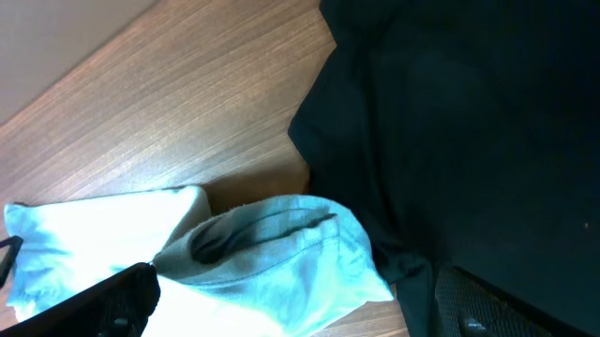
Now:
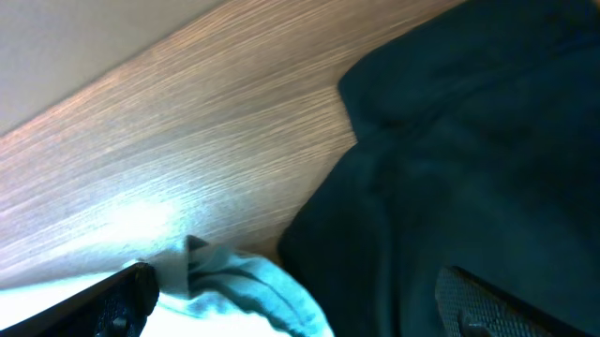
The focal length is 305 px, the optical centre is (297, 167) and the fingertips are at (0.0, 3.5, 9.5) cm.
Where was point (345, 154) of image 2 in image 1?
[329, 57]
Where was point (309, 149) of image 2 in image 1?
[303, 59]
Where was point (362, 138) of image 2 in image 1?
[340, 42]
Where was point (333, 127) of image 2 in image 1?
[319, 40]
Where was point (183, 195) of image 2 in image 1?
[210, 110]
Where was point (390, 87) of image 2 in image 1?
[357, 2]
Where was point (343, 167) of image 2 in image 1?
[329, 67]
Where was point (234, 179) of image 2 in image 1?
[249, 91]
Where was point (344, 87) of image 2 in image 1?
[324, 8]
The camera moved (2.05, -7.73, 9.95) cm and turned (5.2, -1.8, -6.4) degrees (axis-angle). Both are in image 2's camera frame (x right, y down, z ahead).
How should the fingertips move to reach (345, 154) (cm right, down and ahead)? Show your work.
Same point in image 1: (329, 57)
Lens distortion: small
Without the rotation = (329, 57) rotated by (-5.2, 1.8, 6.4) degrees = (348, 92)
Parallax in y = 92 − 154 = -62 px
Pixels from centre = 92 − 167 = -75 px
Depth = (focal length × move down − pixels from centre × move ahead) / parallax = (305 × (-7.73) − (-75) × 9.95) / (-62) = (-2357.65 − (-746.25)) / (-62) = -1611.4 / (-62) = 26.0 cm
Right of the camera = (x − centre x) × depth / focal length = (345 − 297) × 26.0 / 305 = 4.1 cm
Down from the camera = (y − centre y) × depth / focal length = (154 − 167) × 26.0 / 305 = -1.1 cm
From the fingertips = (right, down, depth) − fingertips = (4.1, -1.1, 26.0) − (0.0, 3.5, 9.5) = (4.1, -4.6, 16.5) cm
Would the fingertips close on that exact spot? no
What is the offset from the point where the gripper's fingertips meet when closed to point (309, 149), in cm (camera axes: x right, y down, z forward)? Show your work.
Same point in image 1: (303, 59)
Lens distortion: small
Without the rotation = (303, 59) rotated by (-5.2, 1.8, 6.4) degrees = (322, 91)
Parallax in y = 91 − 149 = -58 px
Pixels from centre = 91 − 167 = -76 px
Depth = (focal length × move down − pixels from centre × move ahead) / parallax = (305 × (-7.73) − (-76) × 9.95) / (-58) = (-2357.65 − (-756.2)) / (-58) = -1601.45 / (-58) = 27.6 cm
Right of the camera = (x − centre x) × depth / focal length = (309 − 297) × 27.6 / 305 = 1.1 cm
Down from the camera = (y − centre y) × depth / focal length = (149 − 167) × 27.6 / 305 = -1.6 cm
From the fingertips = (right, down, depth) − fingertips = (1.1, -1.6, 27.6) − (0.0, 3.5, 9.5) = (1.1, -5.1, 18.1) cm
Would the fingertips close on that exact spot? no
